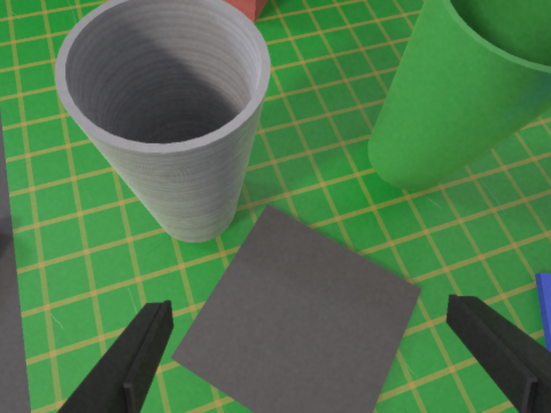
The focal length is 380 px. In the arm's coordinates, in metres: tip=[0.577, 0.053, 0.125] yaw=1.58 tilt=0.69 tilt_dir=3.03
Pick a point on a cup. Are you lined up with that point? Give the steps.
Cup: pixel (484, 84)
Going straight down, the gripper lands at: (271, 339)
Gap right in the image ~ 0.073 m
Gap up in the image ~ 0.081 m
Image right, in the arm's axes = (cos(yaw), sin(yaw)) = (cos(1.58), sin(1.58)) = (-0.009, 1.000)
Image up, in the arm's axes = (-sin(yaw), cos(yaw)) = (-1.000, -0.009)
Move = gap right * image right + gap up * image up = 0.073 * (-0.009, 1.000) + 0.081 * (-1.000, -0.009) = (-0.082, 0.072) m
Target = tip + move = (0.577, 0.053) + (-0.082, 0.072) = (0.495, 0.125) m
Length of the move = sqrt((-0.082)**2 + 0.072**2) = 0.109 m
Lined up (within 0.02 m)? 0.109 >= 0.02, so no
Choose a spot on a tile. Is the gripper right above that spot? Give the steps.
Tile: pixel (299, 324)
Going straight down, the gripper lands at: (271, 339)
Gap right in the image ~ 0.014 m
Gap up in the image ~ 0.007 m
Image right, in the arm's axes = (cos(yaw), sin(yaw)) = (cos(1.58), sin(1.58)) = (-0.009, 1.000)
Image up, in the arm's axes = (-sin(yaw), cos(yaw)) = (-1.000, -0.009)
Move = gap right * image right + gap up * image up = 0.014 * (-0.009, 1.000) + 0.007 * (-1.000, -0.009) = (-0.007, 0.014) m
Target = tip + move = (0.577, 0.053) + (-0.007, 0.014) = (0.570, 0.067) m
Length of the move = sqrt((-0.007)**2 + 0.014**2) = 0.016 m
Lined up (within 0.02 m)? 0.016 < 0.02, so yes
